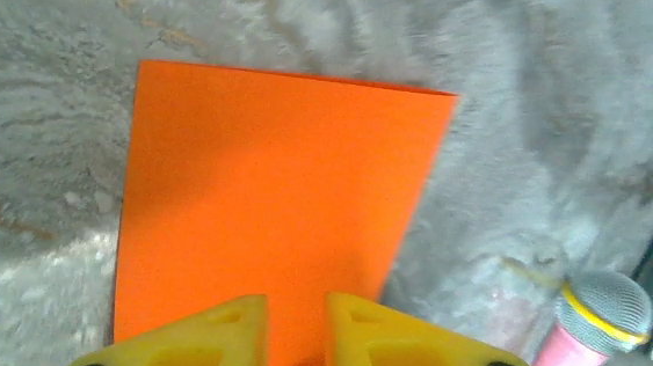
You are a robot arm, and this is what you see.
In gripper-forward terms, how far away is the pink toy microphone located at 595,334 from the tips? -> About 14.7 cm.
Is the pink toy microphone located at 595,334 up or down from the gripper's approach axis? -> Down.
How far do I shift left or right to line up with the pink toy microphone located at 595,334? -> Right: 19.8 cm.
